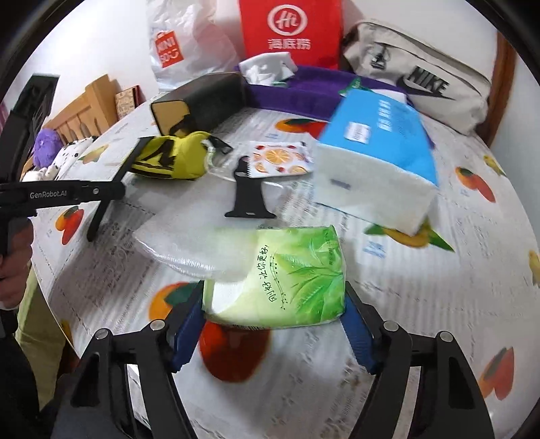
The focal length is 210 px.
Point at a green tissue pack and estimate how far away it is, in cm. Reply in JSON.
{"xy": [297, 280], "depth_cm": 9.7}
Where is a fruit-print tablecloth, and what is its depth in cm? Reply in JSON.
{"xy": [422, 304], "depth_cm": 10.8}
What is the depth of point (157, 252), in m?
0.10
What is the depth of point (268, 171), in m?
0.18
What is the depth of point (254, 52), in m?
0.37
